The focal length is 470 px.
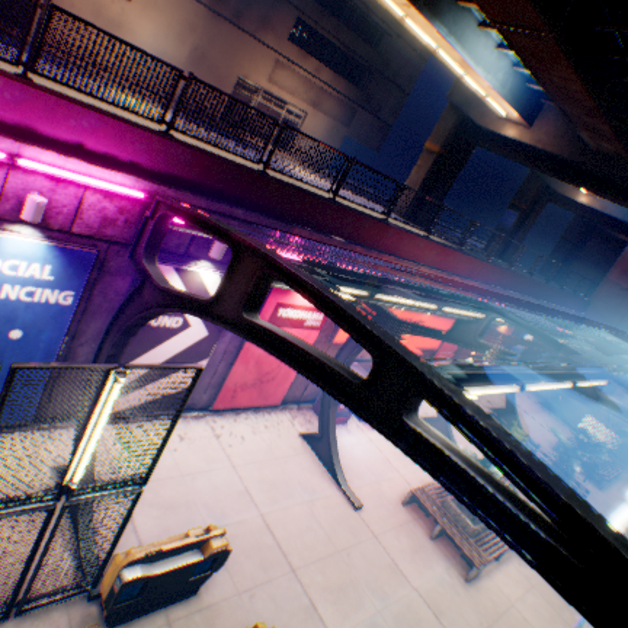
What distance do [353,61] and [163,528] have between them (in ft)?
113

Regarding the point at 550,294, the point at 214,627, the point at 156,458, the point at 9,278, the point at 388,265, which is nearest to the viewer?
the point at 156,458

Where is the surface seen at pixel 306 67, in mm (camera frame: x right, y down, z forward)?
(-557, -17631, 31529)

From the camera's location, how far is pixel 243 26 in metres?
27.6

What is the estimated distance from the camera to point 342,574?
11.5 metres

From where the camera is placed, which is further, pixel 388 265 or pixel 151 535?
pixel 388 265

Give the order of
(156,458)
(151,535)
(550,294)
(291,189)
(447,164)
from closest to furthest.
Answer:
(156,458), (151,535), (291,189), (550,294), (447,164)

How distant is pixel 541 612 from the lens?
13.7 meters

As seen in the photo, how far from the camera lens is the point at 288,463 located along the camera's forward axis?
45.9ft

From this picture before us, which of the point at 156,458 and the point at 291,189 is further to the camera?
the point at 291,189

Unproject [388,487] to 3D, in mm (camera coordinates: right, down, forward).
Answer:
(2391, 5384, 15249)

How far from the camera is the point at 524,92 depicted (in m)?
21.4

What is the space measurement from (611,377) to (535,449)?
46.0 feet

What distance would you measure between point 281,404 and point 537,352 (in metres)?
14.9

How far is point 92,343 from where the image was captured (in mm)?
10565

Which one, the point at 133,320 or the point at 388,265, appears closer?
the point at 133,320

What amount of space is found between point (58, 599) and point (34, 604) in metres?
0.37

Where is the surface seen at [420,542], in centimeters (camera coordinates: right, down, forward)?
(304, 637, 1376)

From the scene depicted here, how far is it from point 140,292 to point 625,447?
30712 mm

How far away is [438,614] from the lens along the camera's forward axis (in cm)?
1190

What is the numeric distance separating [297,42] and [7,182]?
1138 inches

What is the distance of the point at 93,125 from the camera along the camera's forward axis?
7.96 metres

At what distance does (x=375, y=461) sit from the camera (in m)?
16.1
